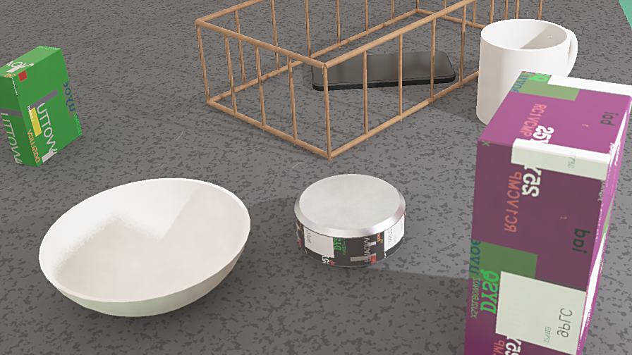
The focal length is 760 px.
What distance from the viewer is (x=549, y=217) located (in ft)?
1.279

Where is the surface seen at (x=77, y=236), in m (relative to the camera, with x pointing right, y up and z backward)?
(-0.180, -0.044, -0.573)

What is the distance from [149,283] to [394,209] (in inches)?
7.45

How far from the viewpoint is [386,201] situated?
575mm

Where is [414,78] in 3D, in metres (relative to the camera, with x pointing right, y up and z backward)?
(0.107, 0.108, -0.824)

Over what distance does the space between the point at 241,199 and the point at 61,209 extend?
15.7cm

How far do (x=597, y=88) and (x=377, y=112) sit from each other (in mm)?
363

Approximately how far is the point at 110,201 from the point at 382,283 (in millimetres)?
223

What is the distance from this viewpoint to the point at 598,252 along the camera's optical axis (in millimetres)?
429

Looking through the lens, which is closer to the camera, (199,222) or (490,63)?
(199,222)

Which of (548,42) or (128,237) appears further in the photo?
(548,42)

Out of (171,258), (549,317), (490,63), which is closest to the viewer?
(549,317)

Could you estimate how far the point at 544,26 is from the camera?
74.0 centimetres

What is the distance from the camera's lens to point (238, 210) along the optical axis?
56.8cm

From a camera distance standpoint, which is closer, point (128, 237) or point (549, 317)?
point (549, 317)

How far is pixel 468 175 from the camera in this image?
0.666 meters

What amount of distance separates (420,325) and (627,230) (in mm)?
195

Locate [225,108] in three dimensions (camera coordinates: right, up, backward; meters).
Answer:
(-0.095, 0.072, -0.792)

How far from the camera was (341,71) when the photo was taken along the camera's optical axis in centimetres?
85.0

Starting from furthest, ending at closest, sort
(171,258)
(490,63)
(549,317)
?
(490,63) > (171,258) > (549,317)

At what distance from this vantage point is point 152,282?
557 mm

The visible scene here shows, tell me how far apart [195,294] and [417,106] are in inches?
14.08

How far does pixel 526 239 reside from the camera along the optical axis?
40.3cm
